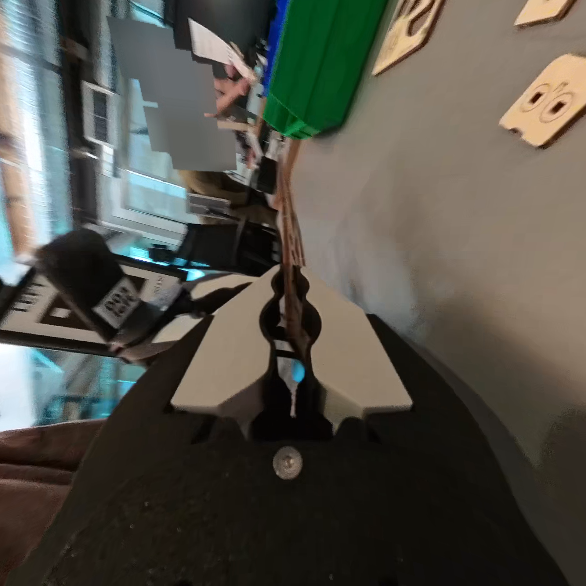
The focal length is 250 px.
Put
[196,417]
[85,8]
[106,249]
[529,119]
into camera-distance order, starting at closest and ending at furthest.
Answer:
[196,417], [529,119], [106,249], [85,8]

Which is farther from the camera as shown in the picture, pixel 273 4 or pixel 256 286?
pixel 273 4

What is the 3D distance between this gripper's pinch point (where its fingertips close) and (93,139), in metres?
4.976

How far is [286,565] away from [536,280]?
115 millimetres

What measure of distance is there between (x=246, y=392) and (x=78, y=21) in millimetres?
5244

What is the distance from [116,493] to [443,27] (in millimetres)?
292

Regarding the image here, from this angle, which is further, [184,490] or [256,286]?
[256,286]

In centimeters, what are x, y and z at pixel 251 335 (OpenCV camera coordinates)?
(-1.4, 1.5, 8.6)

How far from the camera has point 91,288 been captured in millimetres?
193

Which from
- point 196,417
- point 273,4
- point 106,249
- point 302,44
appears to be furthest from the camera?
point 273,4

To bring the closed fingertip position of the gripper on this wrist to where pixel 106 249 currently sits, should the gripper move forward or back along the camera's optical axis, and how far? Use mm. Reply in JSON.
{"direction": "forward", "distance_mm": 47}

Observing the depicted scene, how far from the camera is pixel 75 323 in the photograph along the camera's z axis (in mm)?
503

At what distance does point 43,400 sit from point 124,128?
4251mm

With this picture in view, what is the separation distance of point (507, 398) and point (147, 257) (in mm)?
5129

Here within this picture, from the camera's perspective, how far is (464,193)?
128 millimetres

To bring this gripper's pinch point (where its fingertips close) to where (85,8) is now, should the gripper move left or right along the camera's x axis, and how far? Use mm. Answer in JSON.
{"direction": "left", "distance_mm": 2547}

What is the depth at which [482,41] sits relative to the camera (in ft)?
0.454

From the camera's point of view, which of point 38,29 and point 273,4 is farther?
point 273,4

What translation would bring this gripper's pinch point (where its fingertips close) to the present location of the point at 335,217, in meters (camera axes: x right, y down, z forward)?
(0.050, -0.072, 0.134)

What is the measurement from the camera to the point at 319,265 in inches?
11.96

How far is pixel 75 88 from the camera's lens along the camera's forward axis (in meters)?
3.272

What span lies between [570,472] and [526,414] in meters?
0.017

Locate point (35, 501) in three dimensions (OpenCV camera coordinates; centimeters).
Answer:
(-25.9, 21.0, 24.8)

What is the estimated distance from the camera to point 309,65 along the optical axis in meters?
0.283

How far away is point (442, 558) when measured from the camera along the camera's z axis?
0.038 metres

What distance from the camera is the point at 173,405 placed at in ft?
0.211

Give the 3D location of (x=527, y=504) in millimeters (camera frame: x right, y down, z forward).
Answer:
(77, 69, 81)
